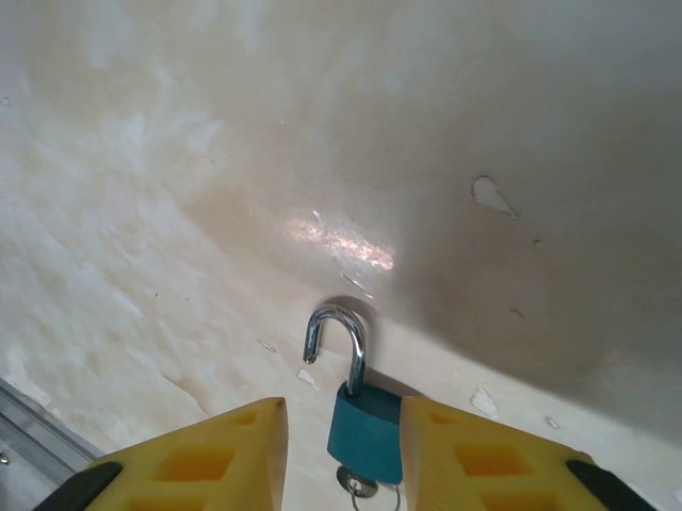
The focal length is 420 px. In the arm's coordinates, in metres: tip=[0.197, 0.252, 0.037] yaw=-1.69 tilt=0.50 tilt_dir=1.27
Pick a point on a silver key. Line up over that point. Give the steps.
Silver key: pixel (356, 485)
Where the gripper would land: (391, 354)
Error right in the picture ~ -0.009 m
Error up in the picture ~ -0.052 m
Picture right, in the arm's axes = (cos(yaw), sin(yaw)) = (cos(-1.69), sin(-1.69)) = (-0.119, -0.993)
Picture up, in the arm's axes = (-sin(yaw), cos(yaw)) = (0.993, -0.119)
Move = error right * picture right + error up * picture up = -0.009 * (-0.119, -0.993) + (-0.052) * (0.993, -0.119) = (-0.051, 0.015) m
Goal = tip + move = (0.197, 0.252) + (-0.051, 0.015) = (0.146, 0.267) m
Distance to move = sqrt((-0.051)**2 + 0.015**2) = 0.053 m
Lined up before moving (within 0.02 m)? 0.053 >= 0.02, so no
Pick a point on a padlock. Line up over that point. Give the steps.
Padlock: pixel (368, 431)
Where the gripper would land: (391, 354)
Error right in the picture ~ -0.002 m
Error up in the picture ~ -0.019 m
Picture right, in the arm's axes = (cos(yaw), sin(yaw)) = (cos(-1.69), sin(-1.69)) = (-0.119, -0.993)
Picture up, in the arm's axes = (-sin(yaw), cos(yaw)) = (0.993, -0.119)
Move = error right * picture right + error up * picture up = -0.002 * (-0.119, -0.993) + (-0.019) * (0.993, -0.119) = (-0.019, 0.004) m
Goal = tip + move = (0.197, 0.252) + (-0.019, 0.004) = (0.178, 0.256) m
Distance to move = sqrt((-0.019)**2 + 0.004**2) = 0.019 m
Lined up before moving (within 0.02 m)? 0.019 < 0.02, so yes
